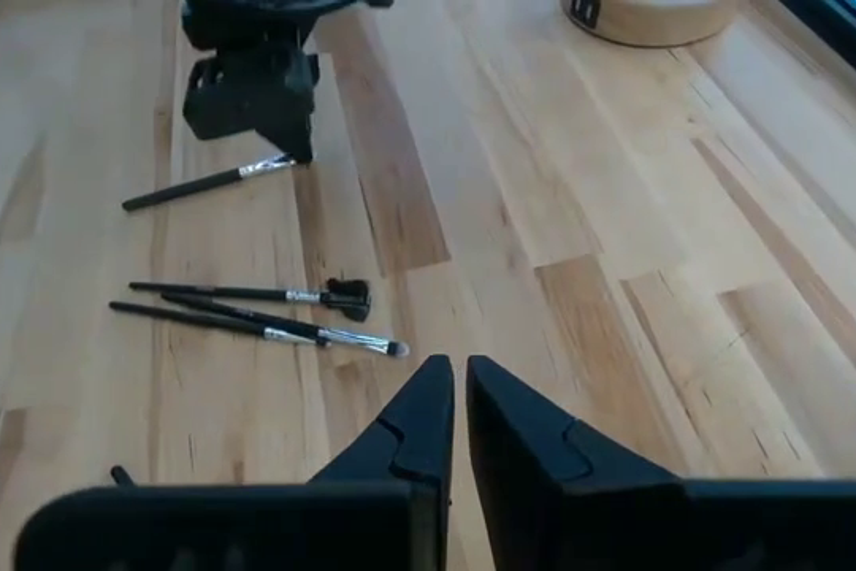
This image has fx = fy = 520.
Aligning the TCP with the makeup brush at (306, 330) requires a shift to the left.
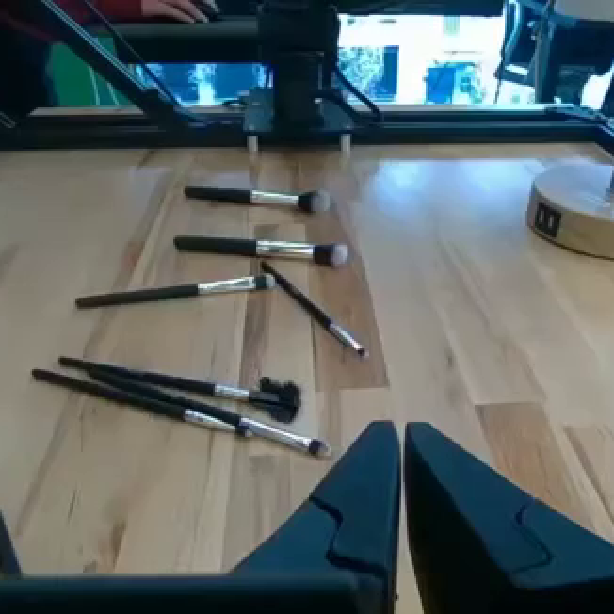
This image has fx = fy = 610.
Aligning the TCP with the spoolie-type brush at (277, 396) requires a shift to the left.
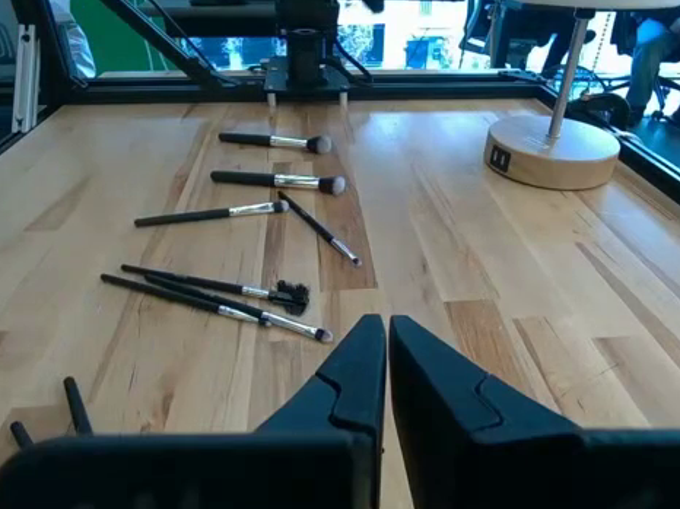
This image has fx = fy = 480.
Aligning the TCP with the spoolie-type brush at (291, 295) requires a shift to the left.
